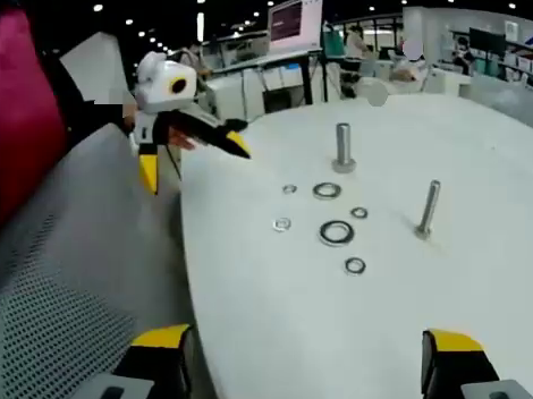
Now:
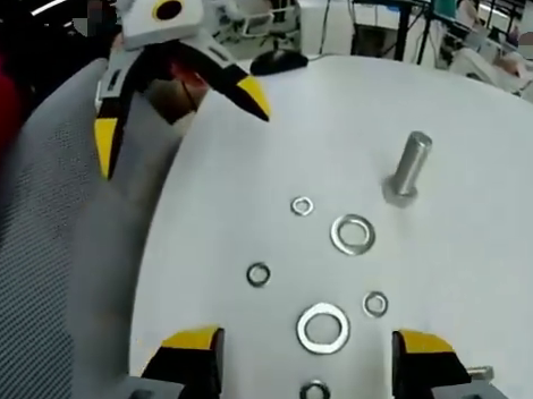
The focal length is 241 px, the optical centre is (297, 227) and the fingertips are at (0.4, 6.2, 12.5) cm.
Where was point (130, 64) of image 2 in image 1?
[152, 123]
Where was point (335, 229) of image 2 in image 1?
[314, 191]
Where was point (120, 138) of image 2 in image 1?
[158, 171]
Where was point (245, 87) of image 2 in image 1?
[232, 138]
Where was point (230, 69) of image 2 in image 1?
[218, 128]
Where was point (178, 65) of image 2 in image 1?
[175, 130]
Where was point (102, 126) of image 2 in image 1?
[147, 159]
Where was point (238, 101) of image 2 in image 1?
[228, 149]
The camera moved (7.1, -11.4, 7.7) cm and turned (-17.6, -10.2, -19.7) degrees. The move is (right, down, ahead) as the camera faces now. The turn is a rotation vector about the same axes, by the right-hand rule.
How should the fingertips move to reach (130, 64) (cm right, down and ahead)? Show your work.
In image 1: (152, 123)
Lens distortion: too large to triangulate
Depth by eye ≈ 13.3 cm
Right of the camera ≈ -14.4 cm
Down from the camera ≈ -14.1 cm
From the fingertips = (right, down, depth) − fingertips = (-14.4, -14.1, 13.3) − (0.4, 6.2, 12.5) = (-14.8, -20.3, 0.8) cm
Between the fingers? no
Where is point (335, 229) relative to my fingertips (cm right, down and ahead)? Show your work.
In image 1: (314, 191)
Lens distortion: small
With the camera's turn undone = (314, 191) rotated by (17.6, 10.2, 19.7) degrees = (388, 125)
Parallax in y = 125 − 229 = -104 px
Pixels from centre = 125 − 227 = -102 px
Depth = (focal length × move down − pixels from centre × move ahead) / parallax = (241 × (-11.4) − (-102) × 7.7) / (-104) = (-2747.4 − (-785.4)) / (-104) = -1962 / (-104) = 18.9 cm
Right of the camera = (x − centre x) × depth / focal length = (335 − 297) × 18.9 / 241 = 3.0 cm
Down from the camera = (y − centre y) × depth / focal length = (229 − 227) × 18.9 / 241 = 0.2 cm
From the fingertips = (right, down, depth) − fingertips = (3.0, 0.2, 18.9) − (0.4, 6.2, 12.5) = (2.6, -6.0, 6.4) cm
Between the fingers? no
